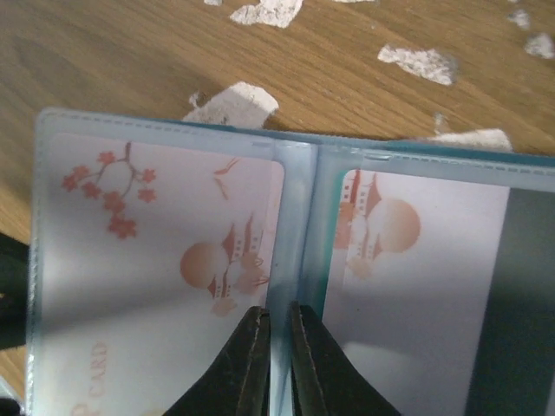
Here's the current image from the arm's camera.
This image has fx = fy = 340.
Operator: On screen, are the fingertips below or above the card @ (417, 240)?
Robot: below
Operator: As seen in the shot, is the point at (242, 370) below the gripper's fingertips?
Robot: yes
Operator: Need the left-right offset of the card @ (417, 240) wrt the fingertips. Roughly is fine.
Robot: 0.03 metres to the right
